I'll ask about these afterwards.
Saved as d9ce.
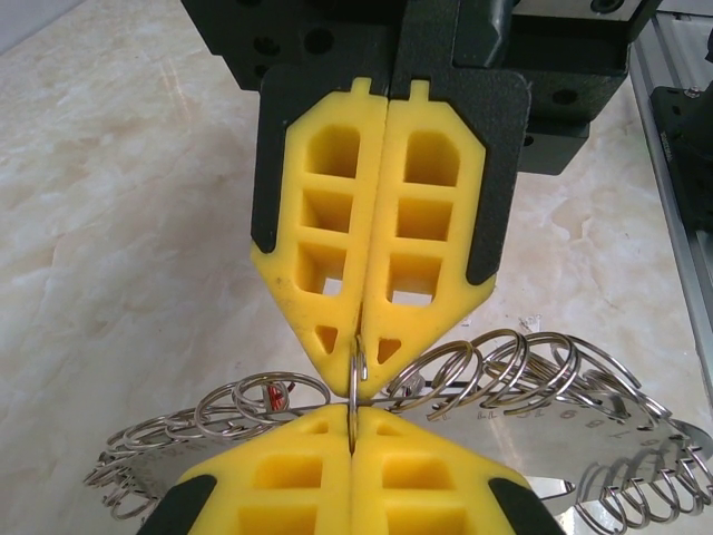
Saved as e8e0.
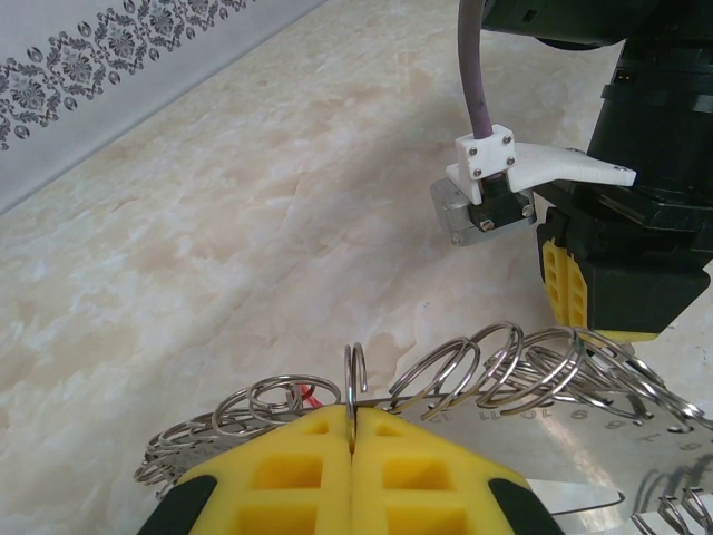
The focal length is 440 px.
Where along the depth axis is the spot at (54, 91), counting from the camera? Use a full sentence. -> The camera sees the spot at (54, 91) at a depth of 47.9 cm.
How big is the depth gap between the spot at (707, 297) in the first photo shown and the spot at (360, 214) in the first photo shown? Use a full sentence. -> Measured from the camera, the spot at (707, 297) in the first photo shown sits behind the spot at (360, 214) in the first photo shown by 21.0 cm.
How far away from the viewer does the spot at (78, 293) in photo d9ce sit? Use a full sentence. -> Measured from the camera, the spot at (78, 293) in photo d9ce is 30.0 cm away.
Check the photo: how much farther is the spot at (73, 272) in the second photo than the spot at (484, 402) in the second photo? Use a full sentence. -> Relative to the spot at (484, 402) in the second photo, the spot at (73, 272) in the second photo is further back by 28.4 cm.
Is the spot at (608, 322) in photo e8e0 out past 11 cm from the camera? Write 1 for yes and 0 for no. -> 1
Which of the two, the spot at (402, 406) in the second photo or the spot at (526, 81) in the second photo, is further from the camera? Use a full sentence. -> Of the spot at (402, 406) in the second photo and the spot at (526, 81) in the second photo, the more distant from the viewpoint is the spot at (526, 81) in the second photo.
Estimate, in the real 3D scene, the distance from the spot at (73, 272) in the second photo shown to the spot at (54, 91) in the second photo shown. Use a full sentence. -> The estimated distance from the spot at (54, 91) in the second photo shown to the spot at (73, 272) in the second photo shown is 23.9 cm.
